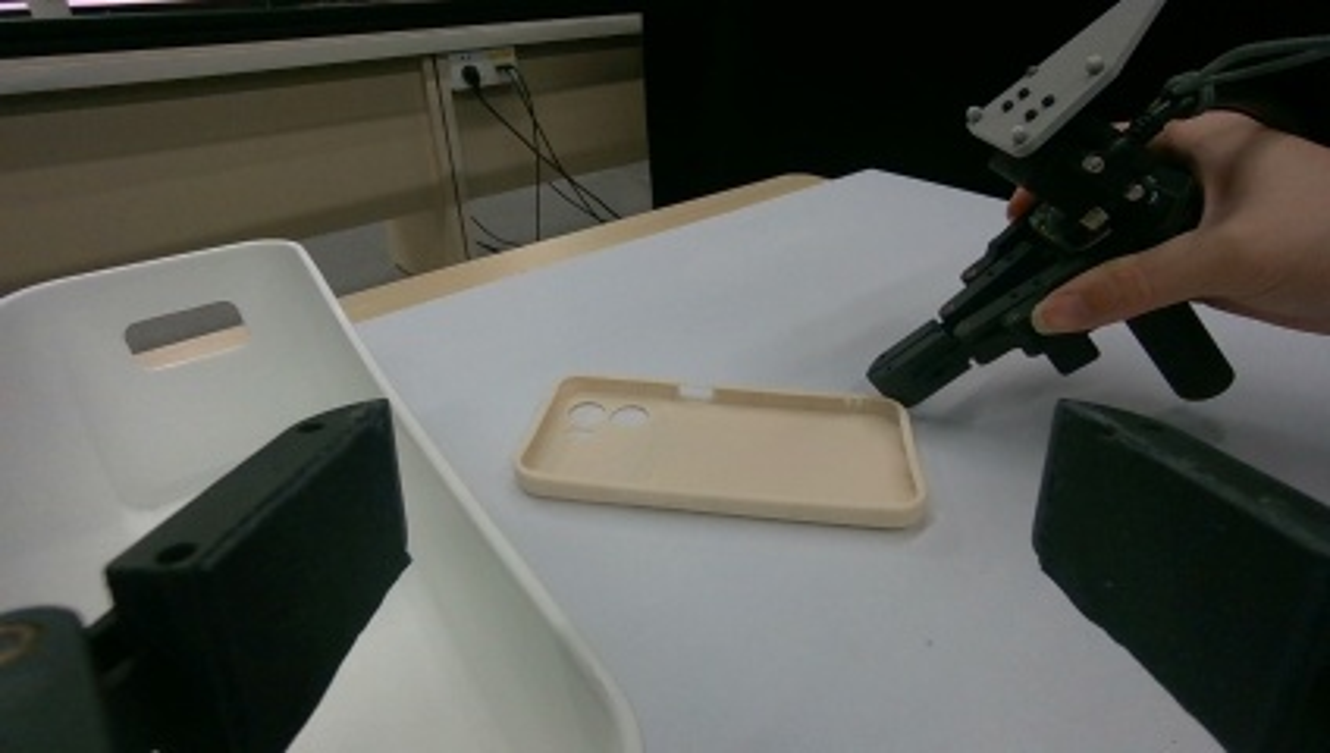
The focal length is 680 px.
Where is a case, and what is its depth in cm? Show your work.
Location: (723, 450)
Edges: (526, 437), (921, 465)
Span in the image = √((921 - 526)² + (465 - 437)²) = 396 px
Actual span ≈ 17.3 cm
Depth = focal length · actual span / span in the image = 680 · 17.3 / 396 = 29.7 cm
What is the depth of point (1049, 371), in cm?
36.8
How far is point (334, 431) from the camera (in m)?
0.081
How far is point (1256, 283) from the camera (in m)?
0.242
